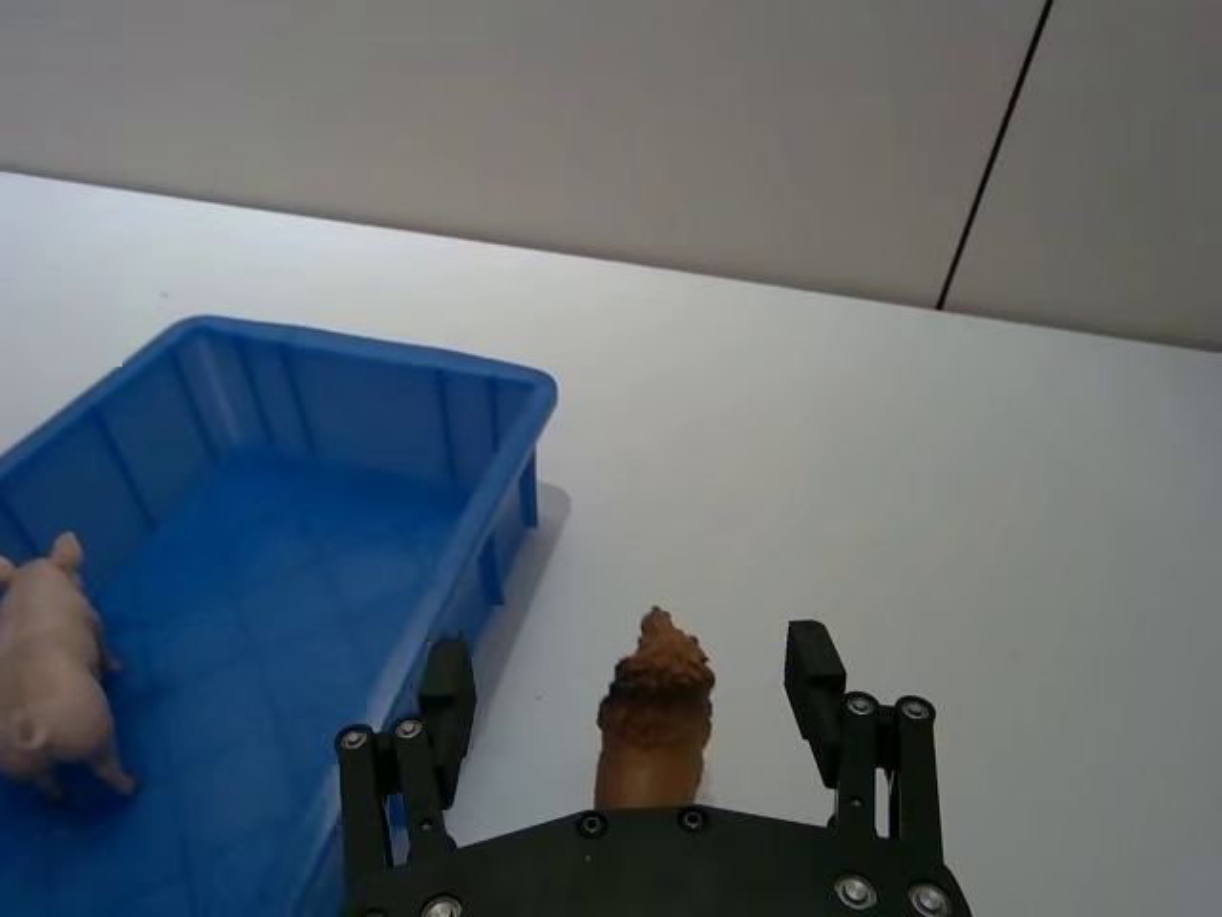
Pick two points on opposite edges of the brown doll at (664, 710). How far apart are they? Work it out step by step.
Actual size ≈ 3.3 cm
Edge pixels: (600, 705), (711, 714)
Size in the image = √((711 - 600)² + (714 - 705)²) = 111 px
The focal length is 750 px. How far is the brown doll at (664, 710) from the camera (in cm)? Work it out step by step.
Depth = focal length · actual size / size in the image = 750 · 3.3 / 111 = 22.3 cm
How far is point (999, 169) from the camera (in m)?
0.449
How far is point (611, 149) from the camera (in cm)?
49.8
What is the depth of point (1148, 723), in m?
0.287
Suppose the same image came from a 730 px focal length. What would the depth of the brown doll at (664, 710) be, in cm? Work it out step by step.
Depth = focal length · actual size / size in the image = 730 · 3.3 / 111 = 21.7 cm
